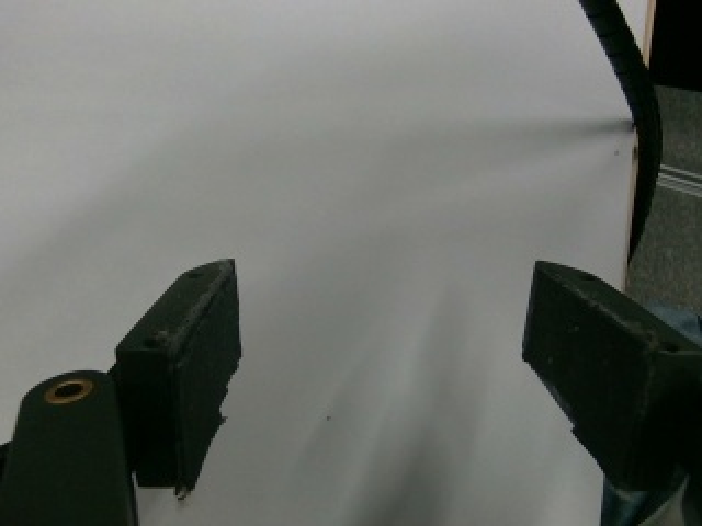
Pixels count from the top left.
**Question:** Of the two, the surface at (696, 180) and the surface at (216, 465), which one is farther back?
**Answer:** the surface at (696, 180)

**Question:** Tell me how far into the scene the surface at (178, 478) sits, measured from the camera. Report lengths in inches.
**Answer:** 2.8in

**Question:** distance from camera to the surface at (393, 60)? Report lengths in inches.
**Answer:** 10.7in

**Question:** Work out how far the surface at (393, 60) is from the surface at (696, 180). Report lengths in inches.
**Answer:** 48.4in

**Question:** Please identify which of the surface at (595, 93) and the surface at (262, 279) is nearest the camera.
**Answer:** the surface at (262, 279)

**Question:** Estimate the camera's range to the surface at (422, 318). Report lengths in inches.
**Answer:** 6.4in

